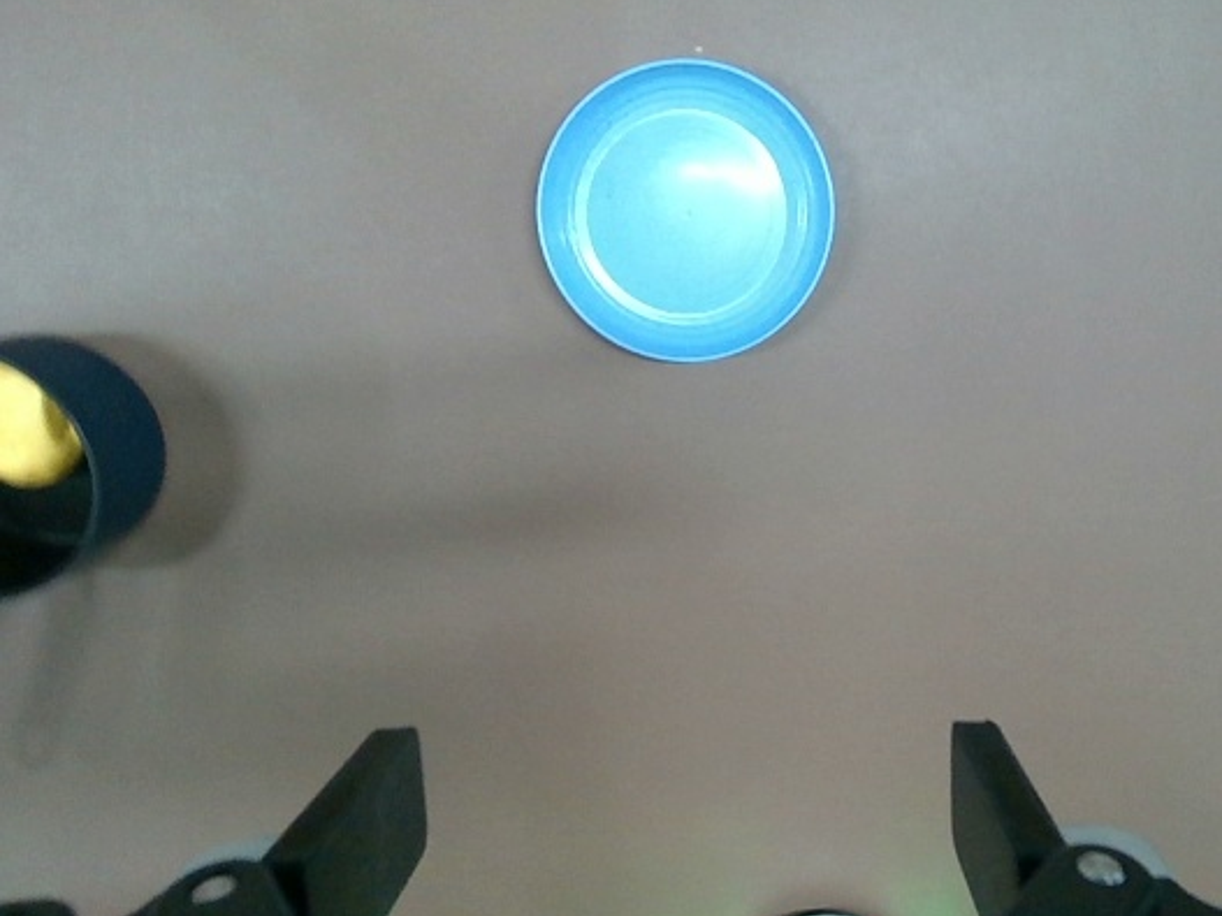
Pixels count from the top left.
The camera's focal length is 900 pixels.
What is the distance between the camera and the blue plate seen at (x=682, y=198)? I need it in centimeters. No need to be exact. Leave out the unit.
61
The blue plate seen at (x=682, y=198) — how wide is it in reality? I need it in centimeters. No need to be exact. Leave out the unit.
20
